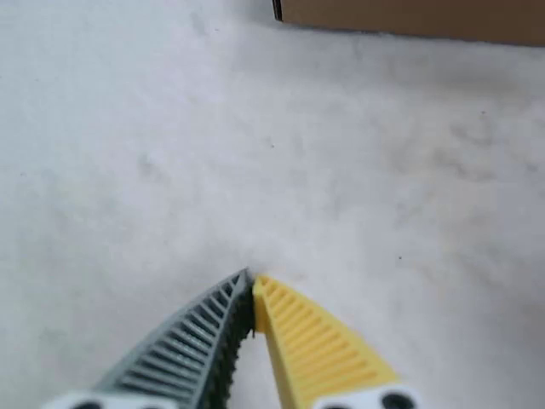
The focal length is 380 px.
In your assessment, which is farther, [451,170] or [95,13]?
[95,13]

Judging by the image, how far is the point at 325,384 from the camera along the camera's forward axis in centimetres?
8.1

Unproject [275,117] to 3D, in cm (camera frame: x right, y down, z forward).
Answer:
(0.1, -4.2, 18.1)

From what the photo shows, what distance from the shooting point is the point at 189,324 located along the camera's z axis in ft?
0.318

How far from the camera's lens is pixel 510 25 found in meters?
0.163

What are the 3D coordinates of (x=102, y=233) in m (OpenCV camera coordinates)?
(-0.077, 0.013, 0.175)

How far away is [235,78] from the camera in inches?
7.53

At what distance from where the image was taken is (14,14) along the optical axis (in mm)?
233

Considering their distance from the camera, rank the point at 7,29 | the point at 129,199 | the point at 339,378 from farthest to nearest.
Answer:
the point at 7,29, the point at 129,199, the point at 339,378

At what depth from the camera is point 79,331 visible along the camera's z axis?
16.2cm

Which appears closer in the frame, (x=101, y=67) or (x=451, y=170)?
(x=451, y=170)

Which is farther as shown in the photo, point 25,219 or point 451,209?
point 25,219

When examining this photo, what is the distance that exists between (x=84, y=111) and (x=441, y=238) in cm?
18.1

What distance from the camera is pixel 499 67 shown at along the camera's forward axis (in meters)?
0.171

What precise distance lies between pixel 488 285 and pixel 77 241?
17.3 cm

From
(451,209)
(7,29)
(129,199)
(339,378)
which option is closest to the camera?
(339,378)

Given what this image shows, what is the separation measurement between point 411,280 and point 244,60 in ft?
0.429

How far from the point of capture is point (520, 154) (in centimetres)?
15.8

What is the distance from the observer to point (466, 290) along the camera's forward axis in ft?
0.474

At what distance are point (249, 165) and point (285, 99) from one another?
0.123ft

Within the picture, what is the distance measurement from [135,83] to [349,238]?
0.135m

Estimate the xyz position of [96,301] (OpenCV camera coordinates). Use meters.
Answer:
(-0.075, 0.041, 0.165)

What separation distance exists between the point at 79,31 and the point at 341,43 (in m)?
0.148
